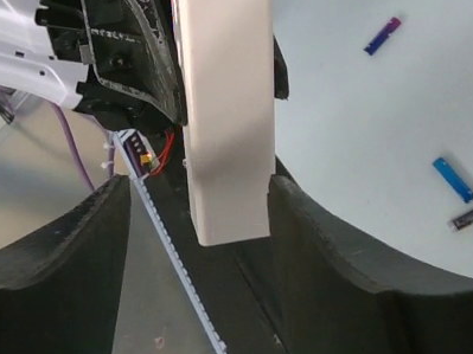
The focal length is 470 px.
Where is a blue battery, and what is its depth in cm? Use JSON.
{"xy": [442, 166], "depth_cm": 39.5}
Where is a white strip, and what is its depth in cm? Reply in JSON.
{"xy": [218, 346], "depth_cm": 46.8}
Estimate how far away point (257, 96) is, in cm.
14.9
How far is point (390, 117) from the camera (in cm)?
43.9
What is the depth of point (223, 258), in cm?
49.3
